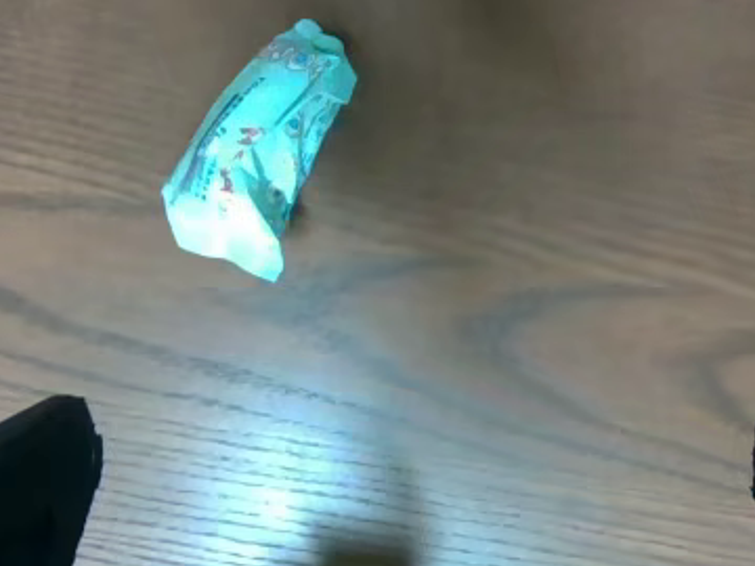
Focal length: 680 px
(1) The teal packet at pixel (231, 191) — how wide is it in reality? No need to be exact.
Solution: 53 mm
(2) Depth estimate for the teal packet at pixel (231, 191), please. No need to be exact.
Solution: 278 mm
